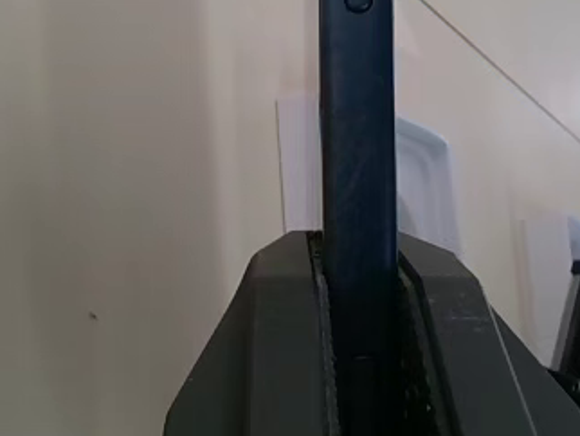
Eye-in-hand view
Now determine: pixel column 83, row 4 or pixel column 274, row 105, which is farther from the camera?
Answer:
pixel column 274, row 105
Depth to pixel column 161, row 27, please. (Unit: inches) Just the number.
Answer:
7.7
Is pixel column 238, row 4 farther from the camera than pixel column 107, row 206, or is it the other way around?
Answer:
pixel column 238, row 4
